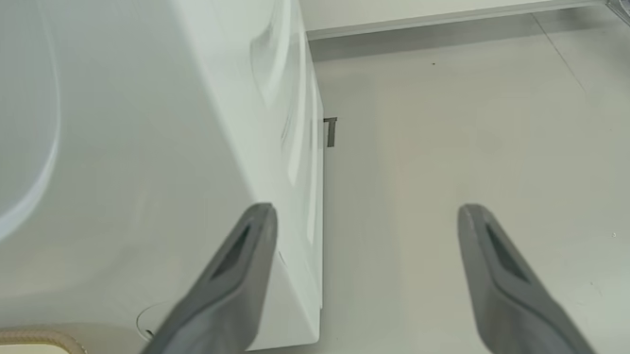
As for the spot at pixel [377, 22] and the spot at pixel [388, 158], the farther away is the spot at pixel [377, 22].
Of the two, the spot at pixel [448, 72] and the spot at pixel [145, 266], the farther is the spot at pixel [448, 72].
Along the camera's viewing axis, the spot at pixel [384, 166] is 27.4 inches out.
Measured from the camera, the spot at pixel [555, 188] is 23.6 inches away.
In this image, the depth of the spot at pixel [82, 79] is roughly 10.5 inches.
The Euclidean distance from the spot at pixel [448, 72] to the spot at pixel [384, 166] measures 11.1 inches.
